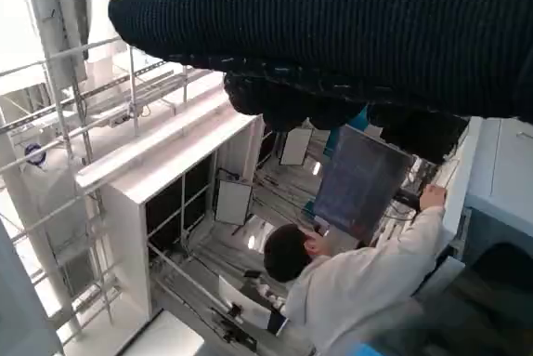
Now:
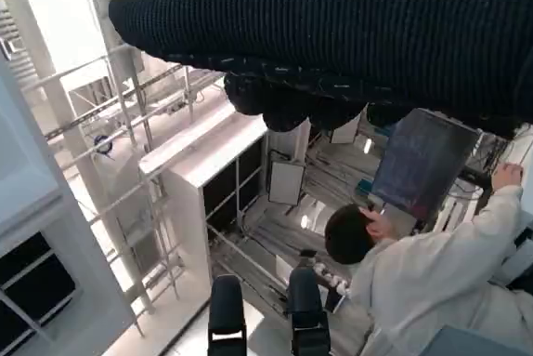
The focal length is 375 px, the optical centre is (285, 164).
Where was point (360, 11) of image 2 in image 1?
on the gripper
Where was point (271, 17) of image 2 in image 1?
on the gripper
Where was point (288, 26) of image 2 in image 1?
on the gripper
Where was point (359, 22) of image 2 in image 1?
on the gripper
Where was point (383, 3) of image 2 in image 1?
on the gripper
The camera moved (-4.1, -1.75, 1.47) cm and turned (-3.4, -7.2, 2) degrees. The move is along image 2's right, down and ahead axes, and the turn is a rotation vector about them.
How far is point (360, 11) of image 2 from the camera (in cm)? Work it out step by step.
Match in image 1: it moves with the camera, so can't triangulate
Estimated depth ~ 6.2 cm
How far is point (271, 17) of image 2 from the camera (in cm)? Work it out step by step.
Match in image 1: it moves with the camera, so can't triangulate
Estimated depth ~ 6.9 cm
